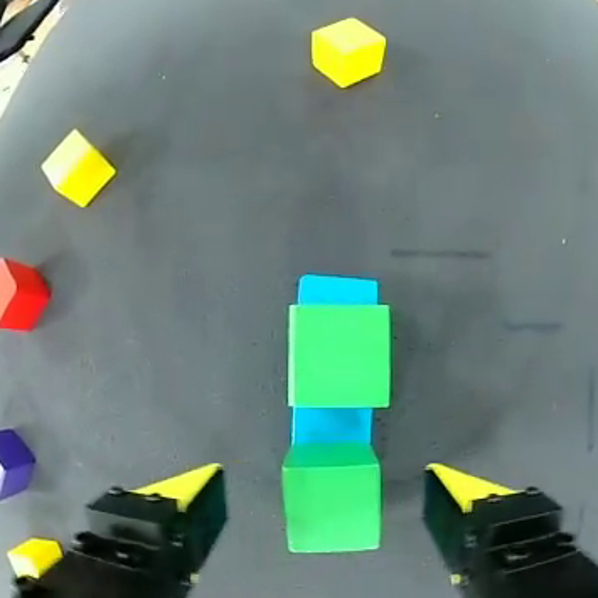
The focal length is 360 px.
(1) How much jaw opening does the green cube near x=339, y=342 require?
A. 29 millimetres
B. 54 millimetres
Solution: A
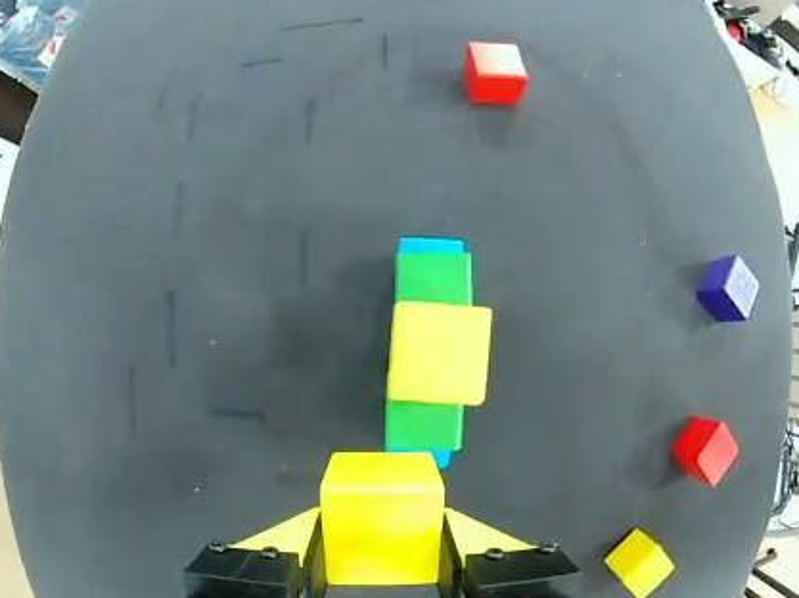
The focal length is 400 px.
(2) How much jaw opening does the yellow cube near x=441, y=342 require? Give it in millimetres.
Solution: 31 millimetres
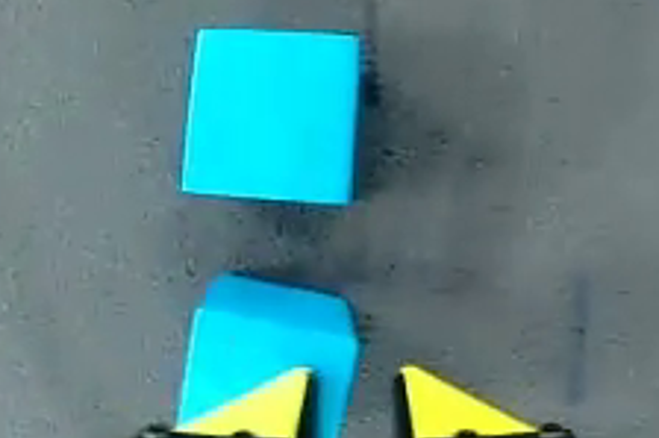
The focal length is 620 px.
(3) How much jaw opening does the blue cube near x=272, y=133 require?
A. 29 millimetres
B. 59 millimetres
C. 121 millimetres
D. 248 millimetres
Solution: A
